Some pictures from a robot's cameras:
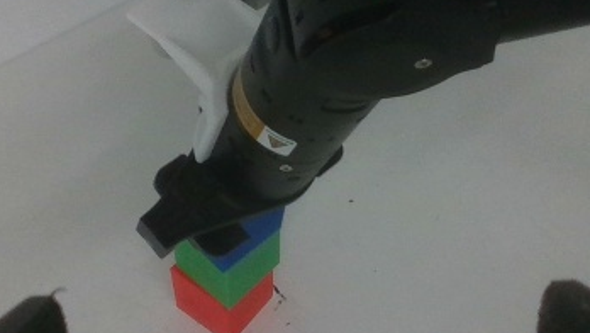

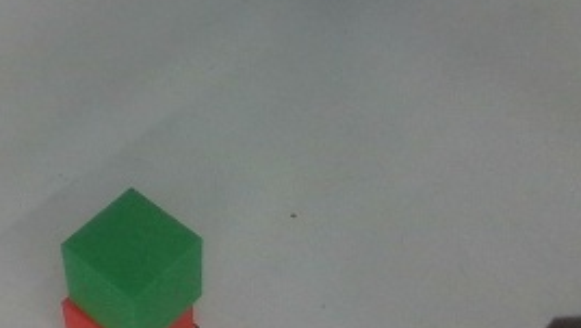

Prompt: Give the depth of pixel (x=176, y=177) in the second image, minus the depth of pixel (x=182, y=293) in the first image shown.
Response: 102 mm

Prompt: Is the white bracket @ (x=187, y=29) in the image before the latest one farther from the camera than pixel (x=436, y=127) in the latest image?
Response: no

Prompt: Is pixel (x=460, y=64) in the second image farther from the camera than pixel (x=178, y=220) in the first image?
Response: yes

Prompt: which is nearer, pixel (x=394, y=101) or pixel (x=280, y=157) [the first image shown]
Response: pixel (x=280, y=157)

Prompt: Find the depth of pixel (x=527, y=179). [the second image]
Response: 635 mm

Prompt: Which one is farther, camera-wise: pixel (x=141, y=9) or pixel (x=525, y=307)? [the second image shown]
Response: pixel (x=141, y=9)

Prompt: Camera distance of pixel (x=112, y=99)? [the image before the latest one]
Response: 688 mm

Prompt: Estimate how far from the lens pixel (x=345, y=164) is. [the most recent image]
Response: 638 mm

